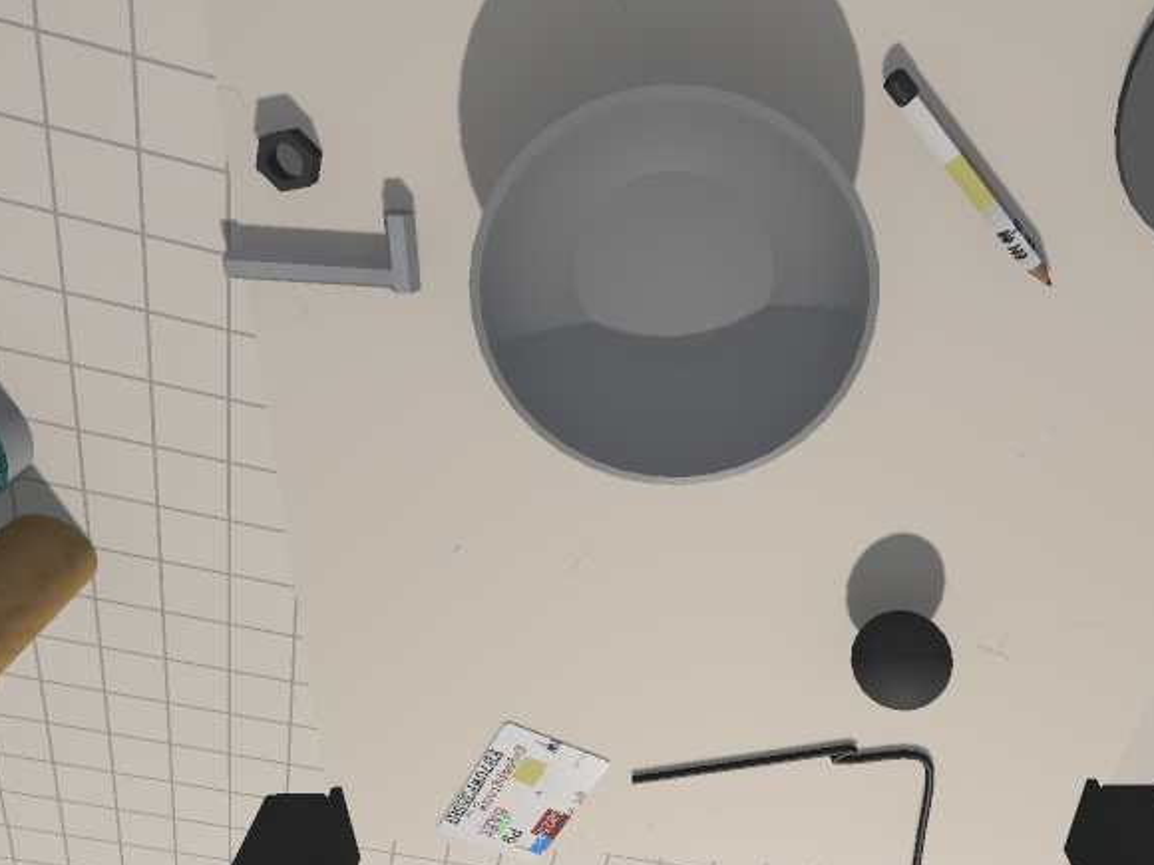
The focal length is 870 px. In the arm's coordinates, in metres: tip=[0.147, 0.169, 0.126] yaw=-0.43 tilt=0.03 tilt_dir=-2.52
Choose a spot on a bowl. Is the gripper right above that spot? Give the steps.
Bowl: pixel (675, 285)
Going straight down, the gripper lands at: (688, 276)
Error right in the picture ≈ -0.004 m
Error up in the picture ≈ -0.003 m
Picture right, in the arm's axes = (cos(yaw), sin(yaw)) = (cos(-0.43), sin(-0.43)) = (0.909, -0.417)
Picture up, in the arm's axes = (-sin(yaw), cos(yaw)) = (0.417, 0.909)
Move = error right × picture right + error up × picture up = -0.004 × (0.909, -0.417) + (-0.003) × (0.417, 0.909) = (-0.005, -0.001) m
Goal = tip + move = (0.147, 0.169) + (-0.005, -0.001) = (0.142, 0.168) m
Distance to move = √((-0.005)² + (-0.001)²) = 0.005 m
Lined up (within 0.02 m)? 0.005 < 0.02, so yes
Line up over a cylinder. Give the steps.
Cylinder: pixel (14, 595)
Going straight down, the gripper lands at: (688, 276)
Error right in the picture ≈ -0.237 m
Error up in the picture ≈ -0.104 m
Picture right, in the arm's axes = (cos(yaw), sin(yaw)) = (cos(-0.43), sin(-0.43)) = (0.909, -0.417)
Picture up, in the arm's axes = (-sin(yaw), cos(yaw)) = (0.417, 0.909)
Move = error right × picture right + error up × picture up = -0.237 × (0.909, -0.417) + (-0.104) × (0.417, 0.909) = (-0.259, 0.004) m
Goal = tip + move = (0.147, 0.169) + (-0.259, 0.004) = (-0.112, 0.173) m
Distance to move = √((-0.259)² + 0.004²) = 0.259 m
Already lined up (within 0.02 m)? 0.259 ≥ 0.02, so no
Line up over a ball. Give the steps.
Ball: pixel (902, 661)
Going straight down, the gripper lands at: (688, 276)
Error right in the picture ≈ 0.083 m
Error up in the picture ≈ -0.139 m
Picture right, in the arm's axes = (cos(yaw), sin(yaw)) = (cos(-0.43), sin(-0.43)) = (0.909, -0.417)
Picture up, in the arm's axes = (-sin(yaw), cos(yaw)) = (0.417, 0.909)
Move = error right × picture right + error up × picture up = 0.083 × (0.909, -0.417) + (-0.139) × (0.417, 0.909) = (0.017, -0.161) m
Goal = tip + move = (0.147, 0.169) + (0.017, -0.161) = (0.164, 0.008) m
Distance to move = √(0.017² + (-0.161)²) = 0.162 m
Already lined up (within 0.02 m)? 0.162 ≥ 0.02, so no
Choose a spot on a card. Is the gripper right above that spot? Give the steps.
Card: pixel (522, 794)
Going straight down, the gripper lands at: (688, 276)
Error right in the picture ≈ -0.077 m
Error up in the picture ≈ -0.254 m
Picture right, in the arm's axes = (cos(yaw), sin(yaw)) = (cos(-0.43), sin(-0.43)) = (0.909, -0.417)
Picture up, in the arm's axes = (-sin(yaw), cos(yaw)) = (0.417, 0.909)
Move = error right × picture right + error up × picture up = -0.077 × (0.909, -0.417) + (-0.254) × (0.417, 0.909) = (-0.176, -0.199) m
Goal = tip + move = (0.147, 0.169) + (-0.176, -0.199) = (-0.029, -0.030) m
Distance to move = √((-0.176)² + (-0.199)²) = 0.266 m
Lined up (within 0.02 m)? 0.266 ≥ 0.02, so no
